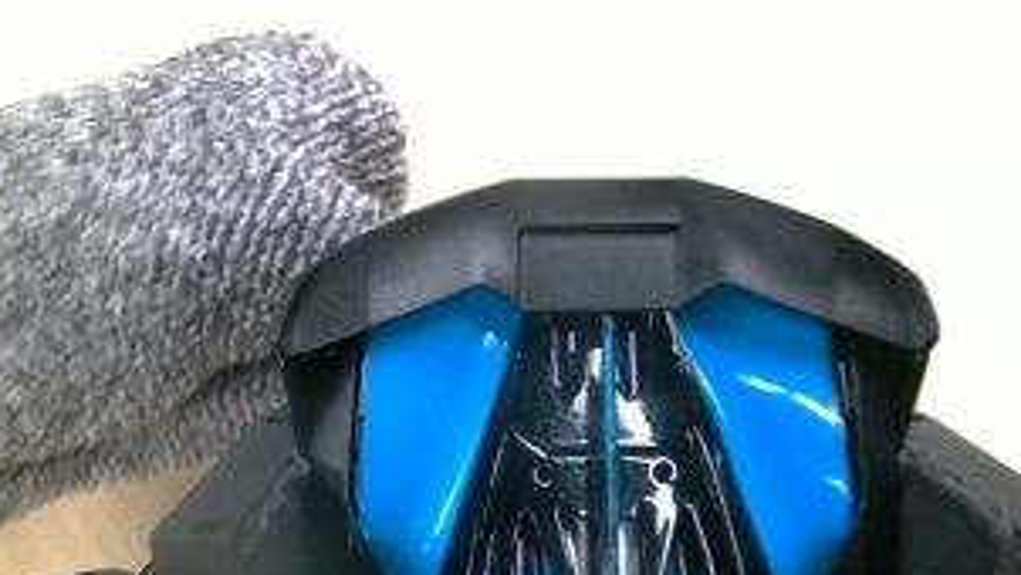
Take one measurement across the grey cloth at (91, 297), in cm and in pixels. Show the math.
Physical size: about 5.9 cm
Edge pixels: (34, 98), (142, 472)
Apparent size = sqrt((142 - 34)^2 + (472 - 98)^2) = 389 px
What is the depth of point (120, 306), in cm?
10.3
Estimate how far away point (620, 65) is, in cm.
26.6
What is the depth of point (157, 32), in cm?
30.1
